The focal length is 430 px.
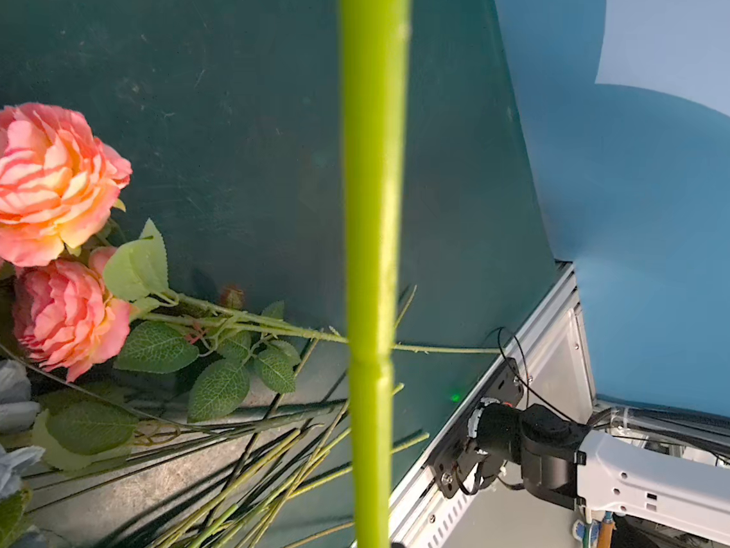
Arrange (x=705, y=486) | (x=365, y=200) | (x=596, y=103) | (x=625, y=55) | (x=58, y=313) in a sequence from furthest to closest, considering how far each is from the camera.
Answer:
(x=596, y=103)
(x=625, y=55)
(x=705, y=486)
(x=58, y=313)
(x=365, y=200)

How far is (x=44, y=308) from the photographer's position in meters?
0.213

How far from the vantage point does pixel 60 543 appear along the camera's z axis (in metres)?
0.270

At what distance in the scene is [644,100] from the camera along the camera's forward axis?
54.4 cm

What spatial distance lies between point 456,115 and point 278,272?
0.918ft

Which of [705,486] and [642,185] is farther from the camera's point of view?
[642,185]

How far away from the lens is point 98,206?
0.702ft

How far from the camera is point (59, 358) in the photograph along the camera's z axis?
0.710 feet

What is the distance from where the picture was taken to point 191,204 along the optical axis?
0.318 meters

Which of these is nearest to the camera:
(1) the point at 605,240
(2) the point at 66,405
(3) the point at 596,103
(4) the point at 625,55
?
(2) the point at 66,405

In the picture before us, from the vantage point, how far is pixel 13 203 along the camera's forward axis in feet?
0.633

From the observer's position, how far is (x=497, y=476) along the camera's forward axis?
0.580 m

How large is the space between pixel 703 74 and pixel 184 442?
63.6cm

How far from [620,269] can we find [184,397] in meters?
0.652

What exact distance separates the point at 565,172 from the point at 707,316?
0.949 ft

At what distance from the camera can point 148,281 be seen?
251 mm

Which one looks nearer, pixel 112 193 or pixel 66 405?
pixel 112 193

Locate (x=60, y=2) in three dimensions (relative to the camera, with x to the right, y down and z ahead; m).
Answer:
(-0.178, -0.147, 0.267)

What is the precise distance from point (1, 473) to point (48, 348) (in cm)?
7.4

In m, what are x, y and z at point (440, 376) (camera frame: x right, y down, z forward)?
(0.091, 0.118, 0.512)

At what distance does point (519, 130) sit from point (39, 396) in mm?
577

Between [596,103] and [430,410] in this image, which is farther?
[596,103]

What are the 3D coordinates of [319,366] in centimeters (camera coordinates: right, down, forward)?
(-4.2, 8.2, 39.6)
